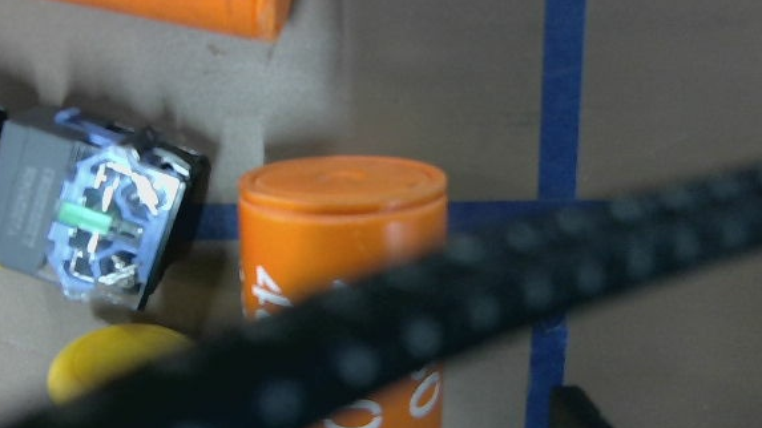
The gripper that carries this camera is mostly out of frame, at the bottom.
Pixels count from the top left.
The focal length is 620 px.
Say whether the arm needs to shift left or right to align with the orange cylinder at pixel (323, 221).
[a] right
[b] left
[b] left
